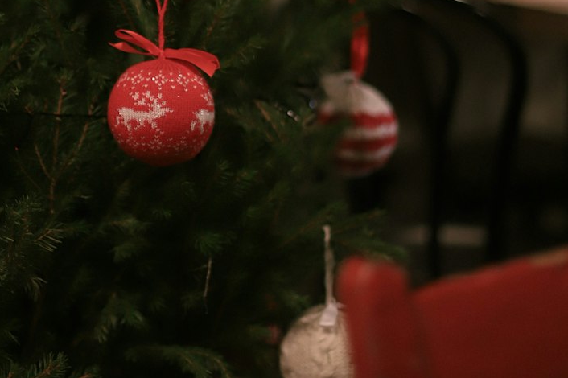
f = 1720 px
The red ball ornament with reindeer near (x=161, y=99) lies at roughly 1.21 meters from the camera.
